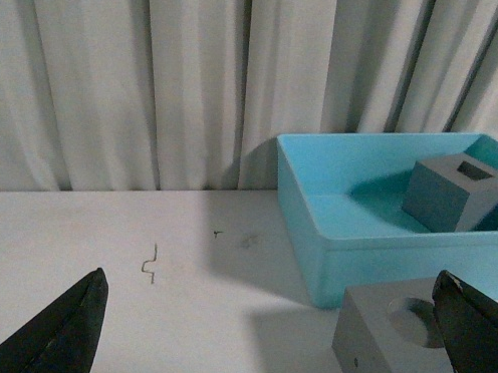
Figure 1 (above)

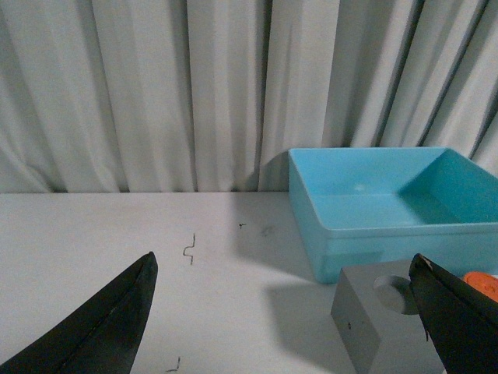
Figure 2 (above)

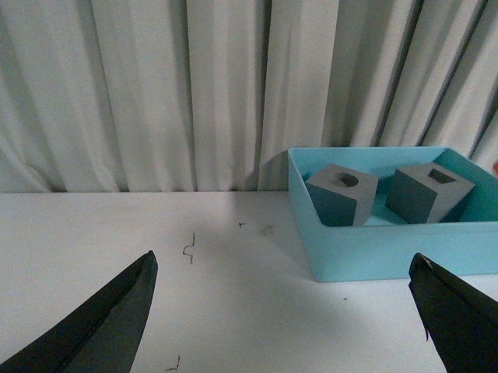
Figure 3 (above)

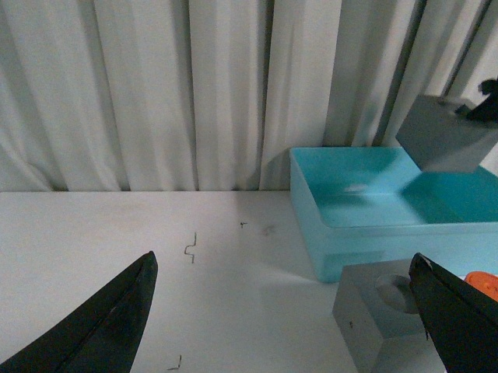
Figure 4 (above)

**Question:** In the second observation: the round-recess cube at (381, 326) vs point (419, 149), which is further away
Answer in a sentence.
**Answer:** Point (419, 149) is more distant.

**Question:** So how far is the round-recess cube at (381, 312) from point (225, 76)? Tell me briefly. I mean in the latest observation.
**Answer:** About 0.392 metres apart.

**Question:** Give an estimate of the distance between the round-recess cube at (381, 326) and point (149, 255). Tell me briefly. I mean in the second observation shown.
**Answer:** Roughly 0.258 metres in a straight line.

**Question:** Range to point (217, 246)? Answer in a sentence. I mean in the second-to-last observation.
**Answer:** Its depth is about 0.497 metres.

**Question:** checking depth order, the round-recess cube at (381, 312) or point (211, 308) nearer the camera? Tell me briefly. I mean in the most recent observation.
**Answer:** Closer: the round-recess cube at (381, 312)

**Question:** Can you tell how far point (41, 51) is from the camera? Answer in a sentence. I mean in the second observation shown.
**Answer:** I'd say 0.454 metres.

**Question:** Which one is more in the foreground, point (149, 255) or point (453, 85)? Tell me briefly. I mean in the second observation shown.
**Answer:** Looks like point (149, 255).

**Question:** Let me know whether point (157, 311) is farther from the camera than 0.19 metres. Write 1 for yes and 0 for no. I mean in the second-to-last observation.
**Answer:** 1

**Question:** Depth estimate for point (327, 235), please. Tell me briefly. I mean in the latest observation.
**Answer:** Somewhere near 0.372 metres.

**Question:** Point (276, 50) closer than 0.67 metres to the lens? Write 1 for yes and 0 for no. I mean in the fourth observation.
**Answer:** 1

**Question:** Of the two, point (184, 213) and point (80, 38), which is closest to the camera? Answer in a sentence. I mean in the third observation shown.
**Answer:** The closer one is point (80, 38).

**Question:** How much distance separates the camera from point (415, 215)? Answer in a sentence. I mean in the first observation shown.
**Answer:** Its depth is about 0.576 metres.

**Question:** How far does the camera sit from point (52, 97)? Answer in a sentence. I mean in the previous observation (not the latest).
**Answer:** That's 0.495 metres.

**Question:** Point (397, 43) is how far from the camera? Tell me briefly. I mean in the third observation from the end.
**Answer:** 0.483 metres from the camera.

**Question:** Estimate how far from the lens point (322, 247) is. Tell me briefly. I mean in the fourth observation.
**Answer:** About 0.395 metres.

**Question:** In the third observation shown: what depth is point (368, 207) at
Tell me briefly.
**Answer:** Close to 0.507 metres.

